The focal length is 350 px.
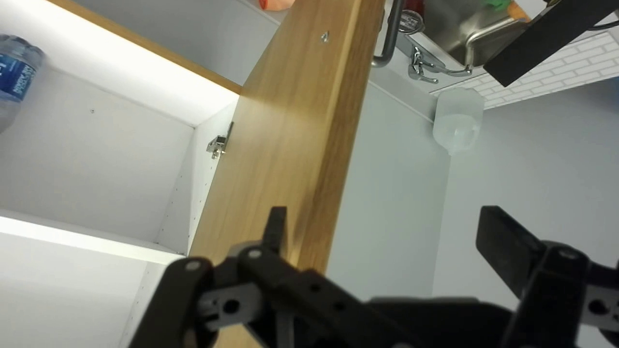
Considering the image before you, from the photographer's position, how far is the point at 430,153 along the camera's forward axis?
1438 mm

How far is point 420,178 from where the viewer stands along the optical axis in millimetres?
1402

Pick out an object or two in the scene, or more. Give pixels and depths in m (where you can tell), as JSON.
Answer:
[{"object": "door", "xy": [286, 130], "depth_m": 0.253}, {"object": "water bottle", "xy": [17, 72]}]

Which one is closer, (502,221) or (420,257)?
(502,221)

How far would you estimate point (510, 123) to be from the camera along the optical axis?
137.2 centimetres

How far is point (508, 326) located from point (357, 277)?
118.0 centimetres

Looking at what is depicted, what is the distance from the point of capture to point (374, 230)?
49.62 inches

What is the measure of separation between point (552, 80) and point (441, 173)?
49.4 cm

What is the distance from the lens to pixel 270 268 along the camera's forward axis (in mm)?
107

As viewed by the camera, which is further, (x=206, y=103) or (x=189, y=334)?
(x=206, y=103)

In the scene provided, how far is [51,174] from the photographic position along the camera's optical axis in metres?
0.742

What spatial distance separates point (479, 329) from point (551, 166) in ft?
4.528

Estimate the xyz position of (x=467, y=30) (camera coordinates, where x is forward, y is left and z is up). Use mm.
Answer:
(1243, -548, 505)

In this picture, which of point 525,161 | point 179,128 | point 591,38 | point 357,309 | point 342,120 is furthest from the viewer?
point 525,161

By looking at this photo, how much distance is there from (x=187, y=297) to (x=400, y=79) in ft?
4.480

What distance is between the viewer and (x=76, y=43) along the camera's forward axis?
0.612 meters

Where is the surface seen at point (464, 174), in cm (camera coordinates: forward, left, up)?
(143.5, -62.1, 0.0)

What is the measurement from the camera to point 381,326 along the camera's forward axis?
0.250 ft
